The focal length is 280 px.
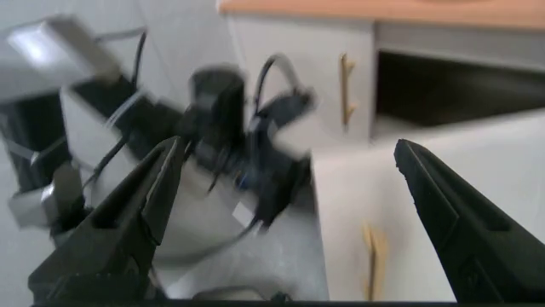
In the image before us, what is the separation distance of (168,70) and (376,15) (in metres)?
0.50

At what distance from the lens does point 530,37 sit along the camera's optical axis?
0.31 metres

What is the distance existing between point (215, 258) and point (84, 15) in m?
0.86

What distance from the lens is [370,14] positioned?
0.41m

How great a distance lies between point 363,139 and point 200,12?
49.5cm

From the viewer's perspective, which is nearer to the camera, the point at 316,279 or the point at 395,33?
the point at 395,33

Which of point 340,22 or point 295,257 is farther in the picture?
point 295,257

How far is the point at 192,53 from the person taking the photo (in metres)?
0.71

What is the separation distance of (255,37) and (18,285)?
2.685 ft

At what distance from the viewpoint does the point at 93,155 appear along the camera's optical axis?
2.199 ft

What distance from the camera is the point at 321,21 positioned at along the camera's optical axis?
49.7 centimetres

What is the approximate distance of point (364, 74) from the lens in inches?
19.50

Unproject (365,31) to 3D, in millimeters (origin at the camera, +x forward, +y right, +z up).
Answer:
(445, 149, 194)

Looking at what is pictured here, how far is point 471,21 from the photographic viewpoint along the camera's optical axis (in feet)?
1.10

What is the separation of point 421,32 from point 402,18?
0.111 feet

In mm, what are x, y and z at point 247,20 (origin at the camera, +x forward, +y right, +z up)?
(645, -58, 307)

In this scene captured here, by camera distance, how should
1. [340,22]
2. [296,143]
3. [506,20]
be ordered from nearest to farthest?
[506,20] < [340,22] < [296,143]

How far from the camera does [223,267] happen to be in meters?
1.02

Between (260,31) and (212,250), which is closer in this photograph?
(260,31)

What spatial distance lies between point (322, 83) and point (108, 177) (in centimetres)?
58.1

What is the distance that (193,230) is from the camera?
974mm

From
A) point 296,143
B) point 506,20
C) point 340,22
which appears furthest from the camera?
point 296,143

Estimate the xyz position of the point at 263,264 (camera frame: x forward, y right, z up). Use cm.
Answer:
(99.8, -3.2, -40.0)
